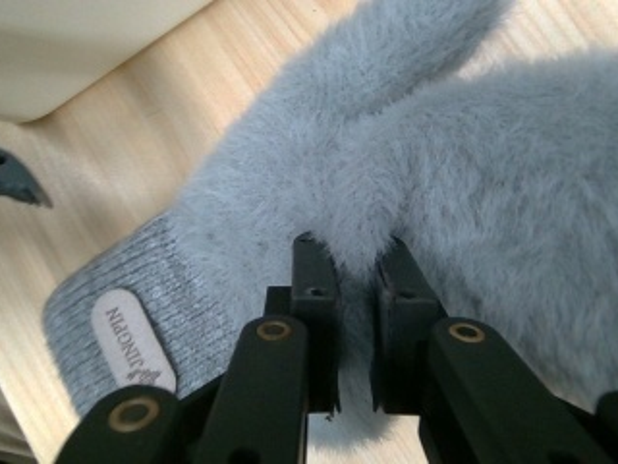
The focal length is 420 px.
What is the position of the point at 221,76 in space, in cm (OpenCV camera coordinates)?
(-4.2, -7.4, 20.0)

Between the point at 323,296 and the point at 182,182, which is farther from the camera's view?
the point at 182,182

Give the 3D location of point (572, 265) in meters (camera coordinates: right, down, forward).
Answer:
(0.052, 0.007, 0.083)

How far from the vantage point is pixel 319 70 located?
98 millimetres

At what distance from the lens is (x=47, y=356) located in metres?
0.204

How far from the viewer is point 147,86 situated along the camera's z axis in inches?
8.07

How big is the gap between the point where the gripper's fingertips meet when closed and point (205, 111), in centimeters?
12.2

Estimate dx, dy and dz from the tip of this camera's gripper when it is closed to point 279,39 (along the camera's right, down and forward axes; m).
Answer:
(-0.021, -0.097, 0.084)

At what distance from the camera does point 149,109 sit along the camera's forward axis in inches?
8.04

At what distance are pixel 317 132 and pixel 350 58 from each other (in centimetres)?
1.8

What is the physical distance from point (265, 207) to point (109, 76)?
162 millimetres

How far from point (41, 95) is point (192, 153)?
2.87 inches

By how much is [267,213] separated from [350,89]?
3.3 centimetres

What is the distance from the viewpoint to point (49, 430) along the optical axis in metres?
0.201

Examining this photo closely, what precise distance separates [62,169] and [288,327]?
0.631 feet

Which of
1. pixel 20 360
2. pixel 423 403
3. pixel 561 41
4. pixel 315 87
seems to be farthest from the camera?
pixel 20 360

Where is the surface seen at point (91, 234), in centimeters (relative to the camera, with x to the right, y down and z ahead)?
(-10.7, 0.1, 20.4)

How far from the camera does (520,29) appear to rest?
181 millimetres

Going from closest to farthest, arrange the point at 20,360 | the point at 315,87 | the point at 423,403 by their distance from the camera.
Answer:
the point at 423,403 < the point at 315,87 < the point at 20,360

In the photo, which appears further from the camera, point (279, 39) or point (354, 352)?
point (279, 39)

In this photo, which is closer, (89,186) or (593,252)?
(593,252)

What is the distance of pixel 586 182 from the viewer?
0.079m

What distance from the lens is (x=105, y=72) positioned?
20.1 cm

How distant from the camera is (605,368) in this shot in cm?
8.7

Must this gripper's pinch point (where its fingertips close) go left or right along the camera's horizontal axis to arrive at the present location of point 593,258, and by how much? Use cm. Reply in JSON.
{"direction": "right", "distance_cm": 4.8}

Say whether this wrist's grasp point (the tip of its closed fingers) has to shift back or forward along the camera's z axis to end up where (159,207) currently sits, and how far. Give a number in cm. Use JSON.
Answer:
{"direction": "forward", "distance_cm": 8.8}

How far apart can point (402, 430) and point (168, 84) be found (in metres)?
0.192
